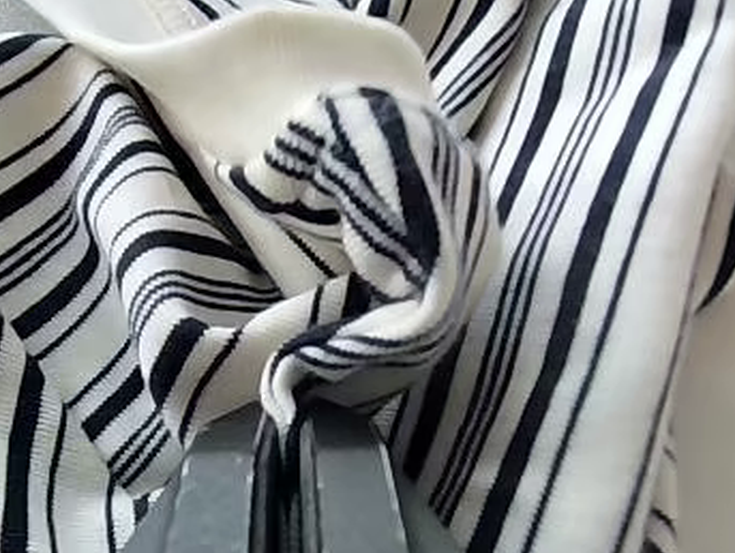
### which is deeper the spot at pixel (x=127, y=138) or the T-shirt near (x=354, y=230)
the spot at pixel (x=127, y=138)

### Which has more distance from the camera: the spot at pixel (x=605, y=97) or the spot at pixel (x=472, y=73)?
the spot at pixel (x=472, y=73)

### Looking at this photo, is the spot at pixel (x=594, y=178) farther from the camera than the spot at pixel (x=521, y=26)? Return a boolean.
false

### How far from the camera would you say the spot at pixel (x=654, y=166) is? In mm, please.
about 108 millimetres

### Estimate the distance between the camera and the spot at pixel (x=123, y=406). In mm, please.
about 113 millimetres

